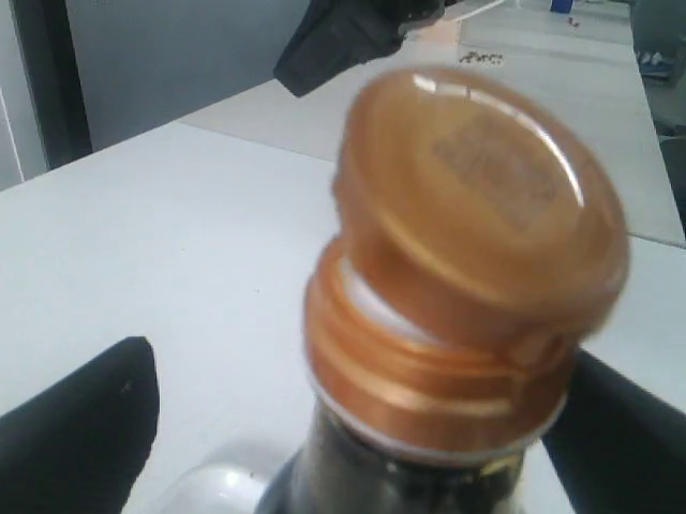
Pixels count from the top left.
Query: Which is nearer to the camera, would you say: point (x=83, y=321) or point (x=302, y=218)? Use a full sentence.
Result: Of point (x=83, y=321) and point (x=302, y=218), the camera is closer to point (x=83, y=321).
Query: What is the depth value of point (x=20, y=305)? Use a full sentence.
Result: The distance between the lens and point (x=20, y=305) is 406 mm.
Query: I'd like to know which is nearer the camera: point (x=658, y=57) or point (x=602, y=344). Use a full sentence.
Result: Looking at point (x=658, y=57) and point (x=602, y=344), the camera sits closer to point (x=602, y=344).
